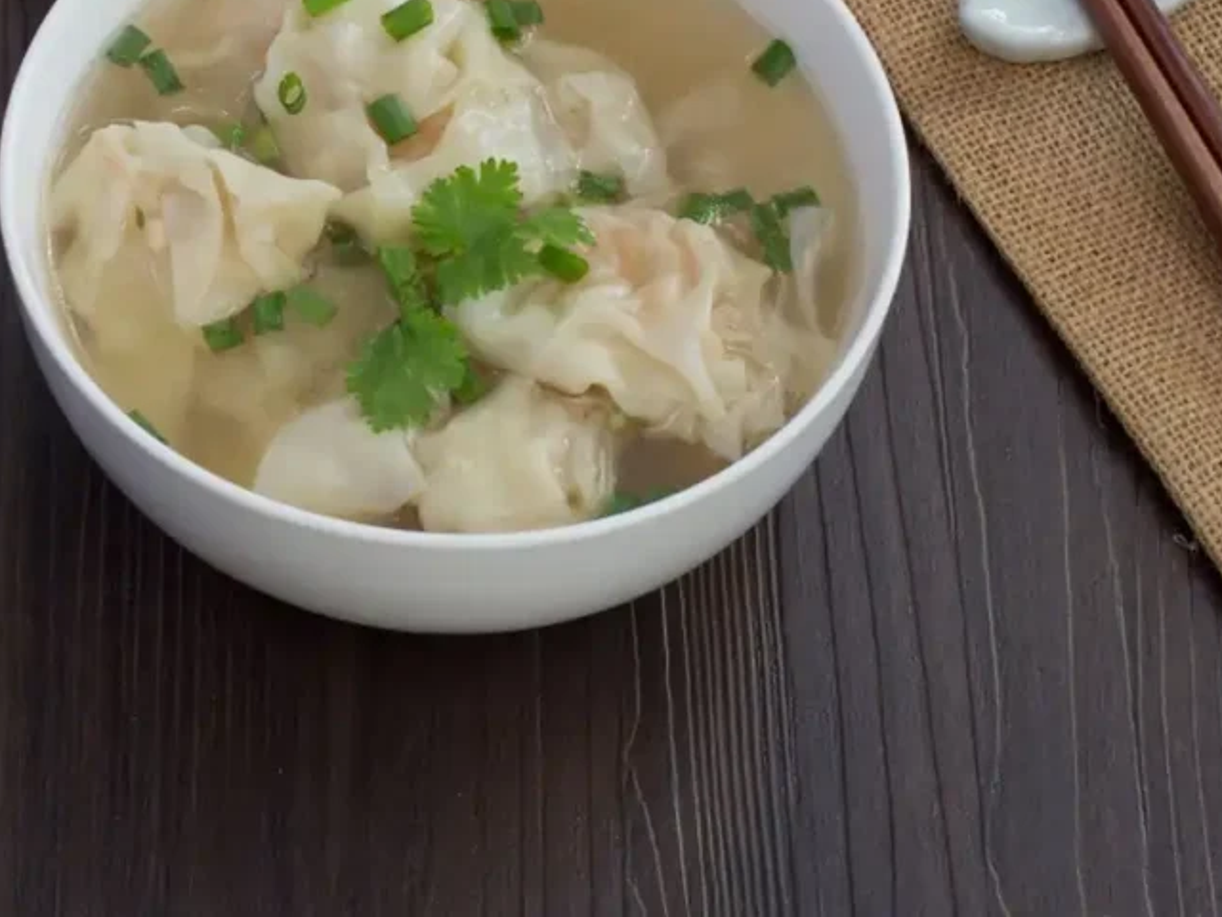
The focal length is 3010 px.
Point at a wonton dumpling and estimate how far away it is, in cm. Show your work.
Location: (655, 331)
Endpoints: (455, 308), (820, 365)
Size in pixels = sqrt((820 - 455)^2 + (365 - 308)^2) = 369 px
True size ≈ 6.1 cm
Distance from the camera = focal length * true size / size in pixels = 3010 * 6.1 / 369 = 49.8 cm
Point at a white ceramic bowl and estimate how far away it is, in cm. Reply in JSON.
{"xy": [421, 556], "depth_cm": 45.6}
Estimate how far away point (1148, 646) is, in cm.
52.8
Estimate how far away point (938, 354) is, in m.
0.556
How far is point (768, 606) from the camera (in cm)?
52.6
